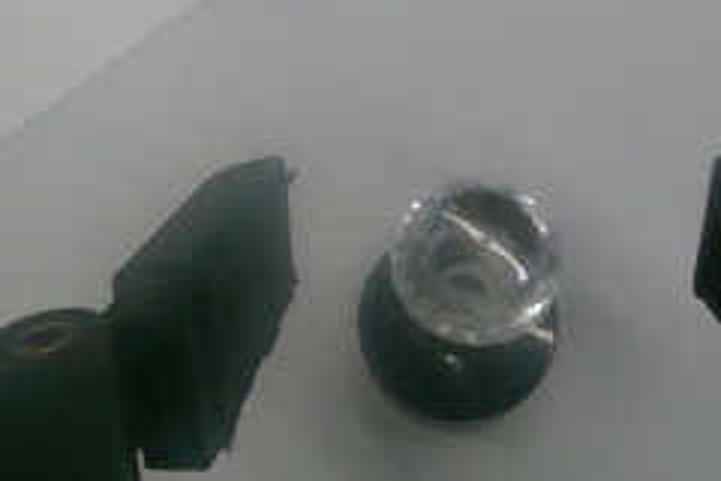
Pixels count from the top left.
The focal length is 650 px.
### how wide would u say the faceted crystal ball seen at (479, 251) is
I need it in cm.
3.5

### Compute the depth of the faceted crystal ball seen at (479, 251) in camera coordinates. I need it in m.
0.142

